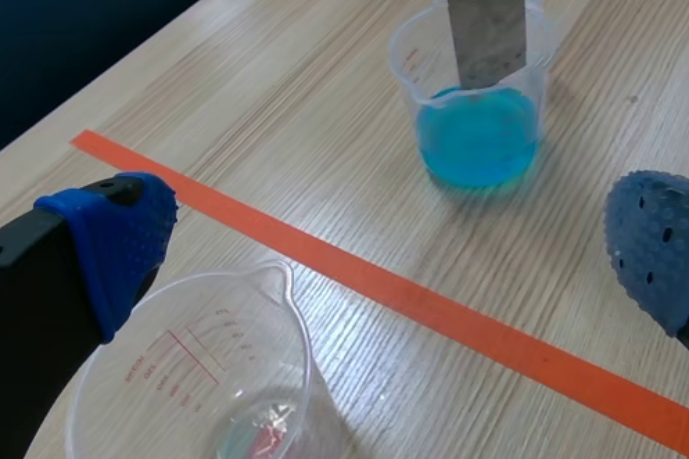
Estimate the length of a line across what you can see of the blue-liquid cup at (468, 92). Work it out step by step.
Physical size ≈ 7.4 cm
Edge pixels: (405, 97), (543, 88)
Size in pixels = √((543 − 405)² + (97 − 88)²) = 138 px
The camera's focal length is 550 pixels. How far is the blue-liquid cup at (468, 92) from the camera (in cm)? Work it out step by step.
Depth = focal length × physical size ÷ size in pixels = 550 × 7.4 ÷ 138 = 29.5 cm
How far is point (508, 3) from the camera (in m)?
0.29
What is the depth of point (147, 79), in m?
0.52
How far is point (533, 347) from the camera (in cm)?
26.2
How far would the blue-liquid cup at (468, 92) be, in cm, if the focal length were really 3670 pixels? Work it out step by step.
Depth = focal length × physical size ÷ size in pixels = 3670 × 7.4 ÷ 138 = 196.8 cm
